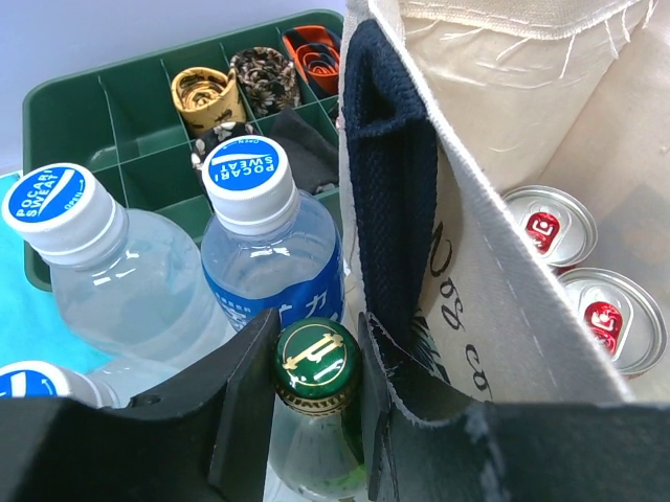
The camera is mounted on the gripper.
Q: Between the spot at <325, 157> and the green bottle cap at <316, 359>, what's the distance in cm?
A: I get 25.7 centimetres.
Q: What's the difference between how far the spot at <325, 157> is and how far the green bottle cap at <316, 359> is from the camera in cm?
A: The spot at <325, 157> sits 23.1 centimetres further back.
Q: In terms of depth, which comes first from the camera: the spot at <147, 302> or the spot at <272, 313>?
A: The spot at <272, 313> is closest.
Q: How much distance separates the camera from the spot at <372, 416> in cm?
A: Estimated at 9.7 centimetres.
Q: which one is more distant the spot at <584, 114> or the spot at <249, 258>
A: The spot at <584, 114> is further.
Q: In this picture, how far from the camera is the spot at <292, 23> in cm?
A: The depth is 41.4 centimetres.
